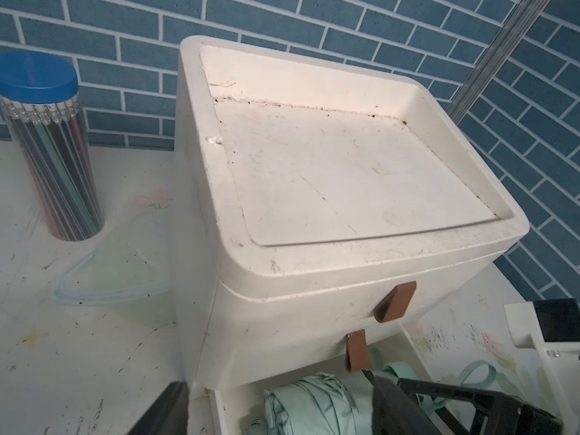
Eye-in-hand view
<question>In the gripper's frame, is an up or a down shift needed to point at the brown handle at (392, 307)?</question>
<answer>down</answer>
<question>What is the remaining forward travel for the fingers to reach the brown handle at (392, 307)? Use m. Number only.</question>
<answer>0.102</answer>
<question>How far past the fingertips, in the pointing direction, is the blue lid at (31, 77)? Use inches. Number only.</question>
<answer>9.0</answer>
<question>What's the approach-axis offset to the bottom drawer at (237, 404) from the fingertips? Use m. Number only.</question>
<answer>0.135</answer>
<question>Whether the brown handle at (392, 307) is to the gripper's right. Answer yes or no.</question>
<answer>Yes.</answer>
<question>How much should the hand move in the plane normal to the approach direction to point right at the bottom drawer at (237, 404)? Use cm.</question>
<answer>4.5 left and 22.3 down</answer>
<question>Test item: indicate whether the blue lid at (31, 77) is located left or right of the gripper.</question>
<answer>left</answer>
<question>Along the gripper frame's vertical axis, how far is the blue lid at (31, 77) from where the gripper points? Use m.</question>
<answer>0.078 up</answer>
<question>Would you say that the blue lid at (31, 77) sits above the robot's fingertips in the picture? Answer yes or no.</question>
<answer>Yes.</answer>
